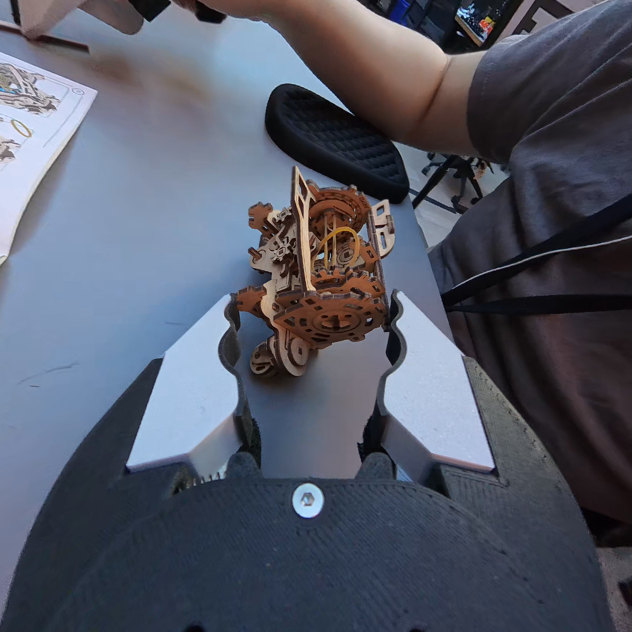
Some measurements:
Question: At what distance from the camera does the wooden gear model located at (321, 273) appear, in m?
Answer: 0.125 m

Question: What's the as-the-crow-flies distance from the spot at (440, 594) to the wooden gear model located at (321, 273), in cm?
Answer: 10.6 cm

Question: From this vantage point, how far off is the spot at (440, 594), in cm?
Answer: 4.0 cm

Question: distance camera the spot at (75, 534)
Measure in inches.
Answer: 1.9 in

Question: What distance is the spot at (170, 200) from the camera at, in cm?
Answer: 17.9 cm

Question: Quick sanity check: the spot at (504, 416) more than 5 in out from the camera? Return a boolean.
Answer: false

